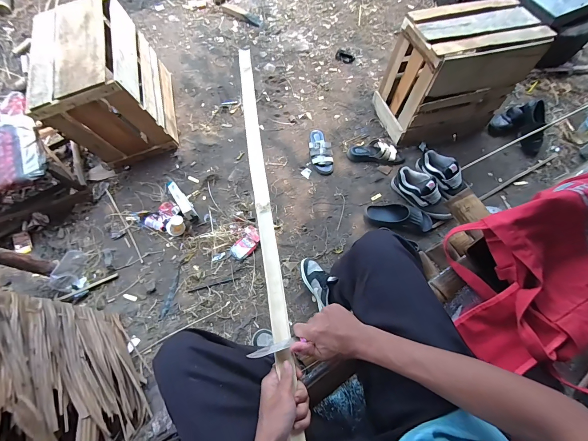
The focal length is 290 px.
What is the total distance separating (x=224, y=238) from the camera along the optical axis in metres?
1.140

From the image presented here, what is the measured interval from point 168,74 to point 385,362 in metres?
1.591

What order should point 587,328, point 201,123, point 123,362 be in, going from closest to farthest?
point 587,328 → point 123,362 → point 201,123

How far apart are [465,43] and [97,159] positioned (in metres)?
1.631

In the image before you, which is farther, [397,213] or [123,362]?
[397,213]

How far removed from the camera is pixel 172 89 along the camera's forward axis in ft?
4.901

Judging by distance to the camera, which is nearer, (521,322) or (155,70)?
(521,322)

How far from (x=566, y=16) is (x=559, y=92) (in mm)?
351

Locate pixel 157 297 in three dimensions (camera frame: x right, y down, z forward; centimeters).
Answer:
(-49.7, 27.8, 105.0)

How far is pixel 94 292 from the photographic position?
1.069 meters

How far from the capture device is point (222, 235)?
1.144 meters

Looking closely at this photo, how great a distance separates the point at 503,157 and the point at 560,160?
0.846ft

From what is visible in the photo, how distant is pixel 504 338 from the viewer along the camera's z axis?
0.503 m

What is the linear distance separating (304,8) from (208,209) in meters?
1.435

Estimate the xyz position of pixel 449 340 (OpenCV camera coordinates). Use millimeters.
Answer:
(236, 183, 439)

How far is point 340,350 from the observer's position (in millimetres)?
453

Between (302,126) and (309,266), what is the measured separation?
0.739 meters

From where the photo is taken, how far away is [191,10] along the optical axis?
1.745m

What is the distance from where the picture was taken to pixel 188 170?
4.237 ft

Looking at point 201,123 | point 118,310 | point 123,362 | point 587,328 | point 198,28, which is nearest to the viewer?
point 587,328

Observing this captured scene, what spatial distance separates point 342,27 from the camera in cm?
173.2

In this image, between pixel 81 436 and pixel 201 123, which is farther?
pixel 201 123

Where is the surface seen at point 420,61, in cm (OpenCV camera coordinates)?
(48.6, -61.3, 111.3)
